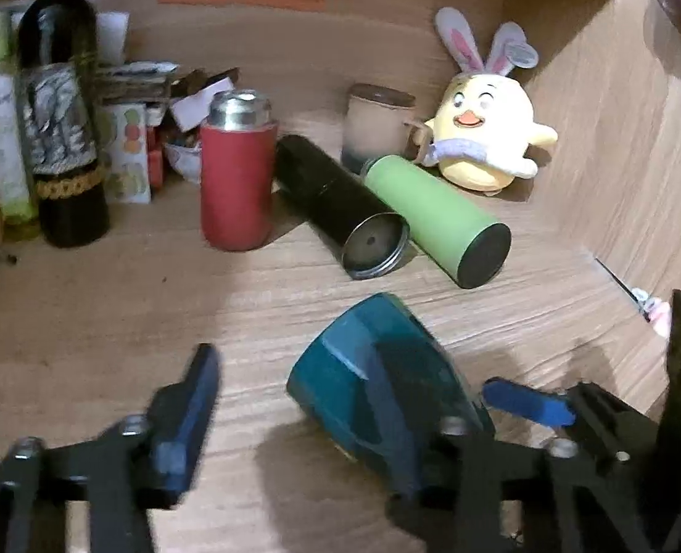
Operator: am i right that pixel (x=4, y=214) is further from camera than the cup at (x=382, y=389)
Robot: yes
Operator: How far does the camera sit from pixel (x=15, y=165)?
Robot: 22.7 cm
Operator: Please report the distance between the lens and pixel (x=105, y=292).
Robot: 24.3 cm
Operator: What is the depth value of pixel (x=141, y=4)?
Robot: 31.2 cm
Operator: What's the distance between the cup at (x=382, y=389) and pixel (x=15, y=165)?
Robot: 34.1 cm
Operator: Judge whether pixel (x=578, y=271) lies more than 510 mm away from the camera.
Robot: no
